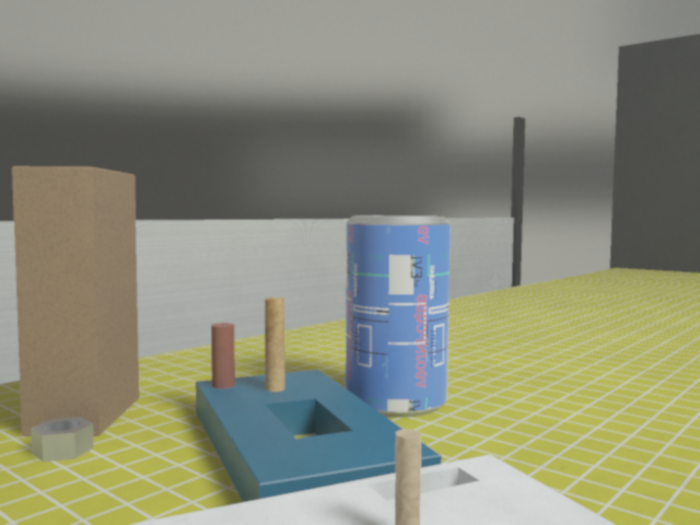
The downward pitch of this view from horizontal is 5 deg.
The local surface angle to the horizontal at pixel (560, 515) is 0 deg.
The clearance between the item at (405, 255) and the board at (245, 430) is 1.1 centimeters.
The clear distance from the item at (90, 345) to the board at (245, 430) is 4.3 centimeters.
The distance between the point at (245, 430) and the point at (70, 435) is 9.1 centimeters.
